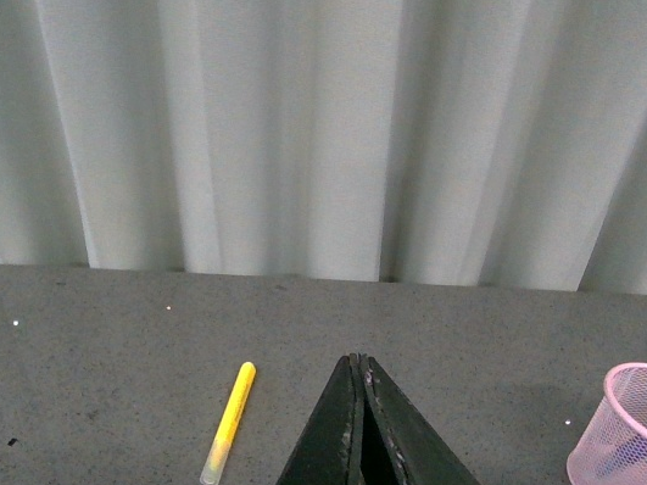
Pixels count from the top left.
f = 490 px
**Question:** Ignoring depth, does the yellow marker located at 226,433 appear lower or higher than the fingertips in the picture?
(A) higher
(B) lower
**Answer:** B

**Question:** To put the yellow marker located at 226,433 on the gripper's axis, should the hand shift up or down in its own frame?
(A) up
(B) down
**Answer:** B

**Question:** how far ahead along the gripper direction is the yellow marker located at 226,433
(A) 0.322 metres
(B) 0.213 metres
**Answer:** B

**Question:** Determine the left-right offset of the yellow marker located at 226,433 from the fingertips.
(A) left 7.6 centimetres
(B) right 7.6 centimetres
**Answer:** A

